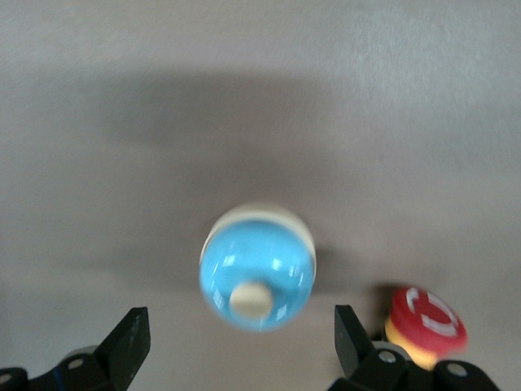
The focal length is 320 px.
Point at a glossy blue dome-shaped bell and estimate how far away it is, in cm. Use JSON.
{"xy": [257, 257], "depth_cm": 14.5}
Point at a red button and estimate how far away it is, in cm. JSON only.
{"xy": [422, 317], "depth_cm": 15.8}
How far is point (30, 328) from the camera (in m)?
0.218
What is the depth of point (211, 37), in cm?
14.8
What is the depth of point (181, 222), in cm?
18.1
